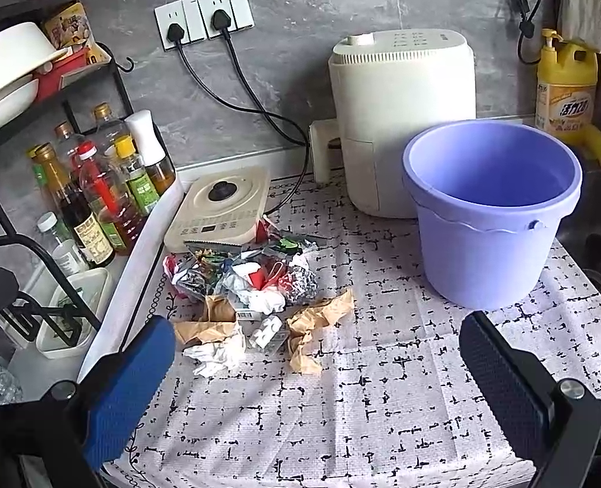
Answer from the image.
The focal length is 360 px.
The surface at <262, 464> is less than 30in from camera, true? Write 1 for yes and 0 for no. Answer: 1
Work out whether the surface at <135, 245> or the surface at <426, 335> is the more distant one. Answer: The surface at <135, 245> sits farther back.
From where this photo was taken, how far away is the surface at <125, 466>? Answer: Close to 12.6in.
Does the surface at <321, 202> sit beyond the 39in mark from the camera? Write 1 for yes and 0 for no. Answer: 0
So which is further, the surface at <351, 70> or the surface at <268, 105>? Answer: The surface at <268, 105> sits farther back.
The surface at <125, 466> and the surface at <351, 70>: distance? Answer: Best guess: 21.6in.
